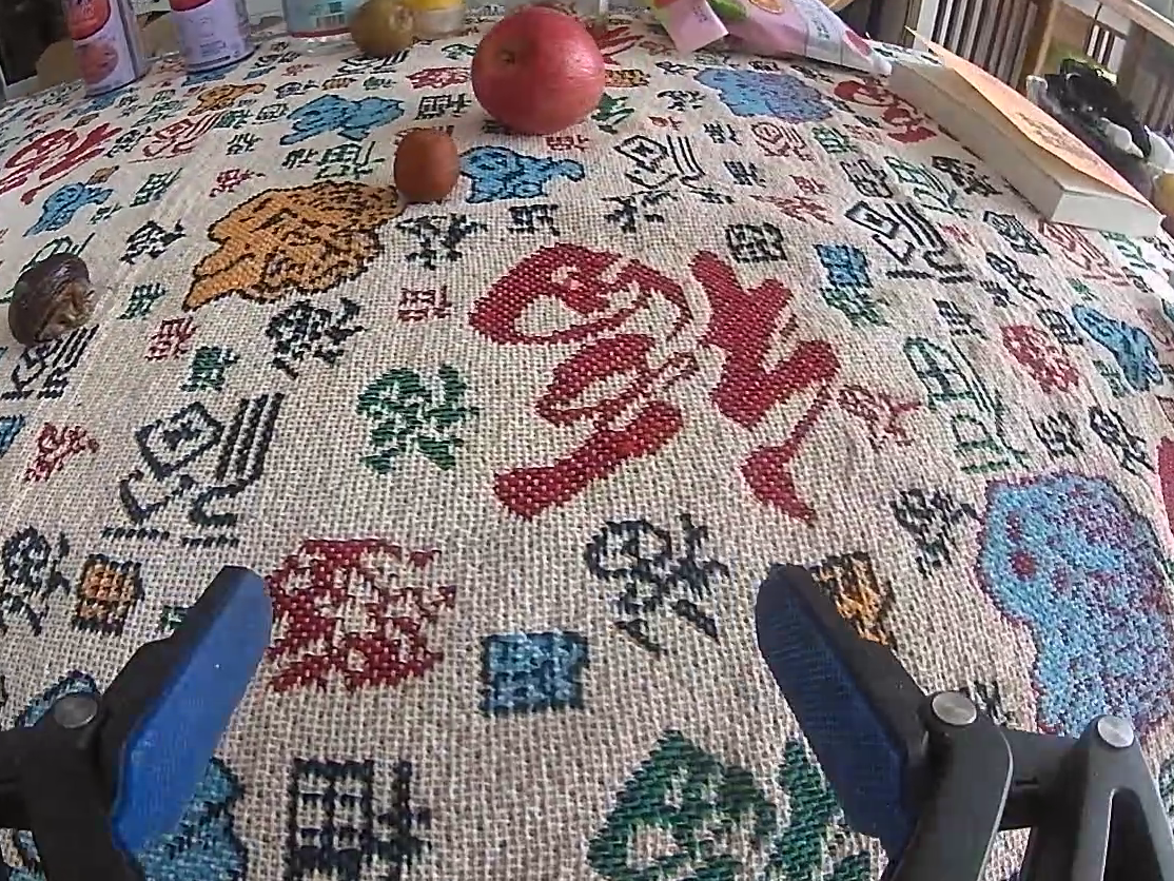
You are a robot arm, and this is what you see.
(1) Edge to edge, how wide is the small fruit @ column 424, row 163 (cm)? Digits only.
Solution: 2.8
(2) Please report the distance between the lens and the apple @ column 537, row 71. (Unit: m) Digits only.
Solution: 0.281
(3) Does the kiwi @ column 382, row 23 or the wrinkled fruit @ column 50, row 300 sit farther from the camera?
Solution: kiwi
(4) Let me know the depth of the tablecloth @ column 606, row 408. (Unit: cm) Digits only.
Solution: 18.9
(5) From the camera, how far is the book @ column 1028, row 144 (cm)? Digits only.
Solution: 28.8
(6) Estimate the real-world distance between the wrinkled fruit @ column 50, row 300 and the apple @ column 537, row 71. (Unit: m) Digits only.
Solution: 0.238
